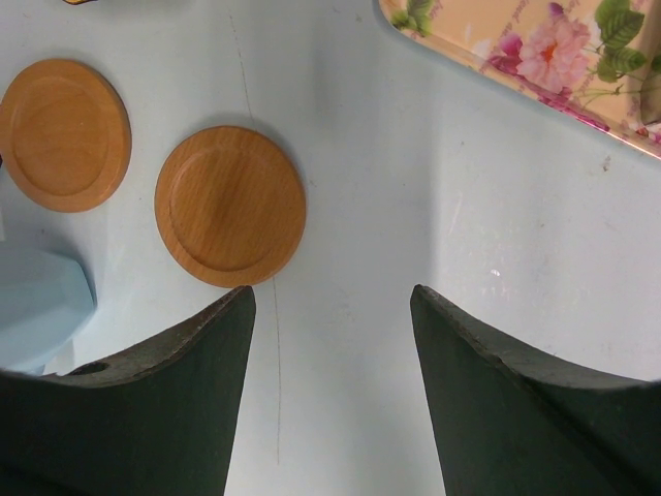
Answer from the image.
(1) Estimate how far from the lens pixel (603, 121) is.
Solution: 182 mm.
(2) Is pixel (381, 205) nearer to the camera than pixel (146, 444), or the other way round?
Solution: Pixel (146, 444).
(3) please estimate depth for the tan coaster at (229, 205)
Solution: 223 mm.
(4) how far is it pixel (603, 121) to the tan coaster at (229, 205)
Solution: 188 mm.
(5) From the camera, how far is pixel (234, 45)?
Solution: 216 mm.
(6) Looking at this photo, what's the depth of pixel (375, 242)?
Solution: 215 mm.
